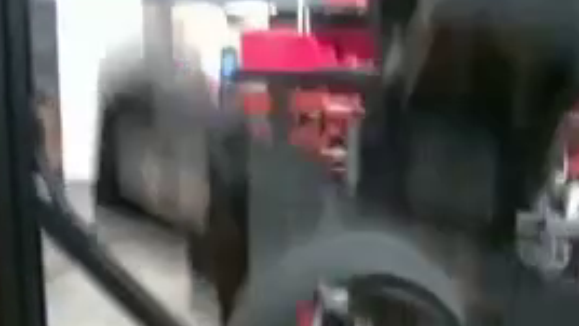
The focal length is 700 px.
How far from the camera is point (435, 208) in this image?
194mm

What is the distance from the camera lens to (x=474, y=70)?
185 millimetres

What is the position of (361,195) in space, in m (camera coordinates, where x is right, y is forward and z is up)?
(0.021, 0.196, -0.009)

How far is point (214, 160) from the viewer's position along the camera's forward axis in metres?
0.190

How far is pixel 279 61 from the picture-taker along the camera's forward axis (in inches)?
99.76

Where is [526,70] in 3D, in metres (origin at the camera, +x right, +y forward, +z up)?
(0.062, 0.179, 0.024)

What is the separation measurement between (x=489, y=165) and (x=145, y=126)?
9.7 centimetres

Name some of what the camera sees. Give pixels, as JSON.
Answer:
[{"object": "black rubber band", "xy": [318, 273]}]

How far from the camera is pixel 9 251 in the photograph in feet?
1.833

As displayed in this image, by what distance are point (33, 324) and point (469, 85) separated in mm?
482

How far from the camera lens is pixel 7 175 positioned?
555 mm

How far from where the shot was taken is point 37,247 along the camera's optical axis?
1.867 feet

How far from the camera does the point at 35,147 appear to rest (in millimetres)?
563
